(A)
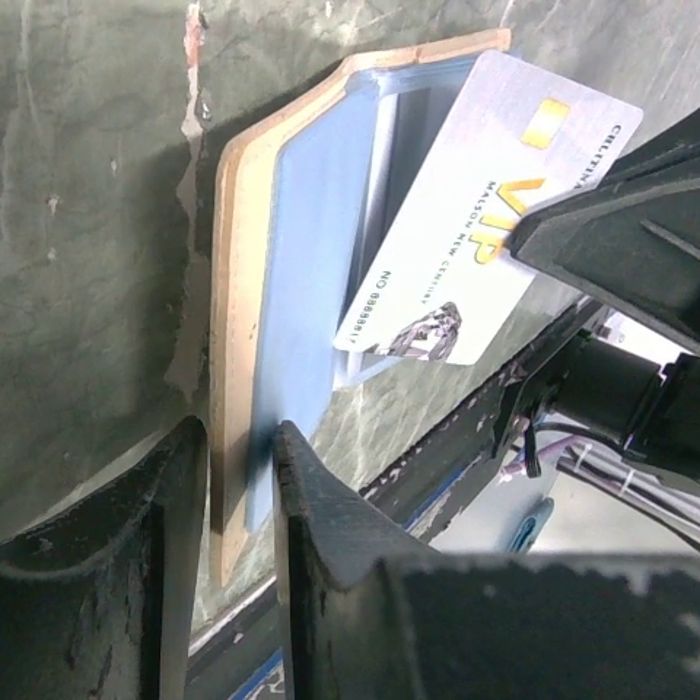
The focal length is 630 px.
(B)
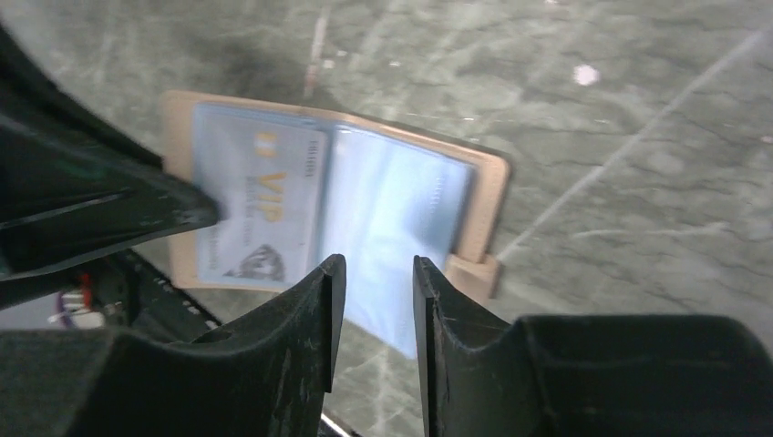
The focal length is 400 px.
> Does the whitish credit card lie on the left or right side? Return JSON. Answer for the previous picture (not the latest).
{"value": "right"}
